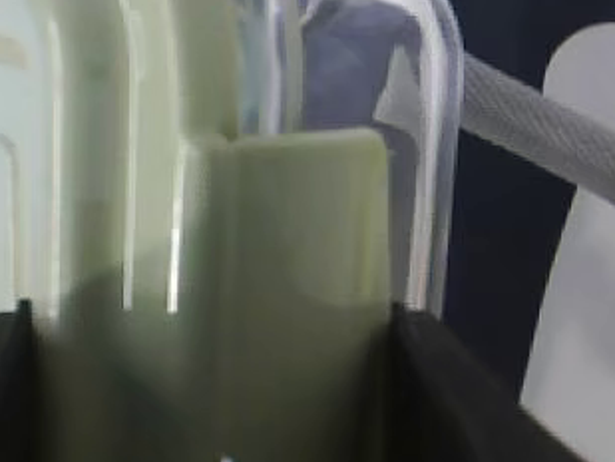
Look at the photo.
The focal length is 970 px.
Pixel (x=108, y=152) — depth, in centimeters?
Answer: 10 cm.
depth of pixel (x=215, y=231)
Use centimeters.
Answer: 10 cm.
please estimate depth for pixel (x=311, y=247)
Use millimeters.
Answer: 101 mm.
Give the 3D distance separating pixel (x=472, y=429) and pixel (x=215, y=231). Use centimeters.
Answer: 3 cm.
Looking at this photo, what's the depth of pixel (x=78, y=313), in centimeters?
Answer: 10 cm.
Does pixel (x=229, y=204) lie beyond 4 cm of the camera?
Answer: Yes.
